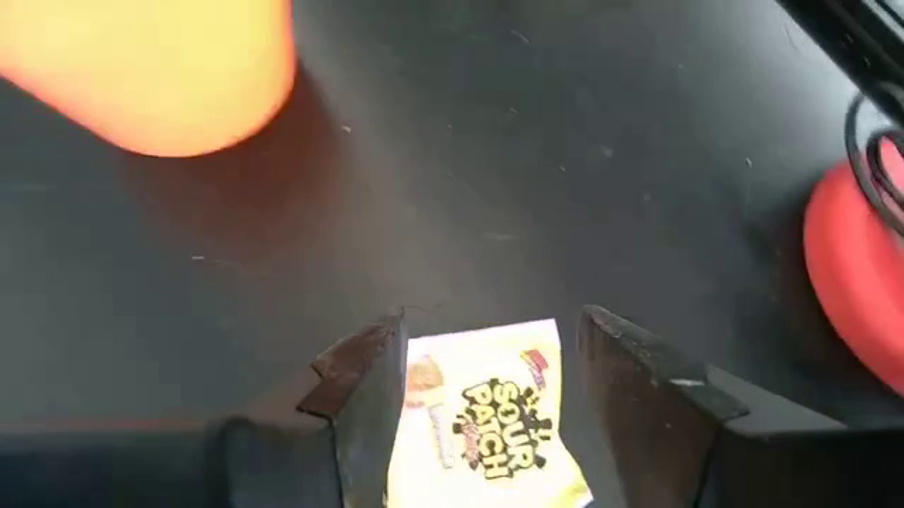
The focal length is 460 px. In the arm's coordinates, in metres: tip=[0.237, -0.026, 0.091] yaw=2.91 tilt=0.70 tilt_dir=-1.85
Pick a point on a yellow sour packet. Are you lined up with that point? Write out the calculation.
Yellow sour packet: pixel (482, 456)
Going straight down, the gripper lands at: (462, 368)
Offset right in the image ≈ 0.008 m
Offset up in the image ≈ -0.035 m
Image right, in the arm's axes = (cos(yaw), sin(yaw)) = (cos(2.91), sin(2.91)) = (-0.973, 0.230)
Image up, in the arm's axes = (-sin(yaw), cos(yaw)) = (-0.230, -0.973)
Move = offset right × image right + offset up × image up = 0.008 × (-0.973, 0.230) + (-0.035) × (-0.230, -0.973) = (0.000, 0.036) m
Goal = tip + move = (0.237, -0.026) + (0.000, 0.036) = (0.237, 0.010) m
Distance to move = √(0.000² + 0.036²) = 0.036 m
Lined up (within 0.02 m)? 0.036 ≥ 0.02, so no
